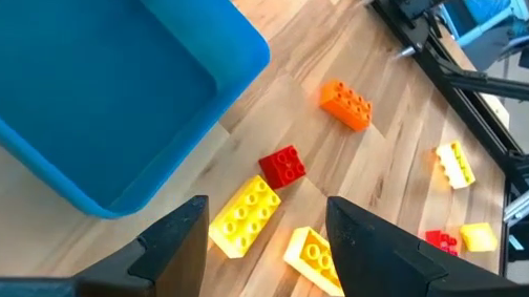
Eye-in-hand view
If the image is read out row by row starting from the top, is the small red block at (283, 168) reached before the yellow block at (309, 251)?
yes
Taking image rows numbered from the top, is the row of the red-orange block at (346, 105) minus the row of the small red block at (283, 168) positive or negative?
negative
